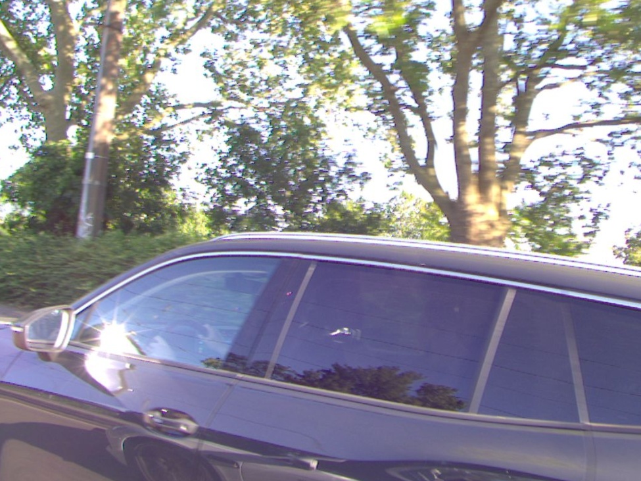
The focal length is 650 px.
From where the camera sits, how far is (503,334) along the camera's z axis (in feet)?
5.80

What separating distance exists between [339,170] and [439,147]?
7.36 ft

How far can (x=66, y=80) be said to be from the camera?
53.0 feet

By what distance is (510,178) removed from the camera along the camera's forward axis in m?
11.4

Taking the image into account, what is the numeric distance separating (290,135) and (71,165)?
4799 mm

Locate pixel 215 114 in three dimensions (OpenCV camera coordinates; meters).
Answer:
(-2.84, -3.34, 18.49)

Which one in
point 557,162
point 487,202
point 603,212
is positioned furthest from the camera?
point 603,212

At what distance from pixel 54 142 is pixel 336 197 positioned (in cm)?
691

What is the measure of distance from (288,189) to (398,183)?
5196mm

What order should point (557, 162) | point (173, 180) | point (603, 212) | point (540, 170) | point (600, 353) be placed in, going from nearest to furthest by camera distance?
1. point (600, 353)
2. point (540, 170)
3. point (557, 162)
4. point (603, 212)
5. point (173, 180)

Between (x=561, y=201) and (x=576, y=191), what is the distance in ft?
1.14

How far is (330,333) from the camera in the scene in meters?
3.64

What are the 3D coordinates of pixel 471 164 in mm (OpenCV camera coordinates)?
(2503, -1200, 10616)

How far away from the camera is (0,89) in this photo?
71.9ft

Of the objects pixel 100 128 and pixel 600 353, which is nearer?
pixel 600 353

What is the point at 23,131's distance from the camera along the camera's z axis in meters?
24.5

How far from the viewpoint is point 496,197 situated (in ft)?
35.8

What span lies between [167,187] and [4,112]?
1238cm

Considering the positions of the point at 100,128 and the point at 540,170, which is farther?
the point at 100,128

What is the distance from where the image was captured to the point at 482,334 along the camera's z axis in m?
1.80

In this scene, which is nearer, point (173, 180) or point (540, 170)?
point (540, 170)

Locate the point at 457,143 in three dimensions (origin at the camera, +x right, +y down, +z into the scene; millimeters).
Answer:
(2260, -1514, 10559)

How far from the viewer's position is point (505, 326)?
1742mm
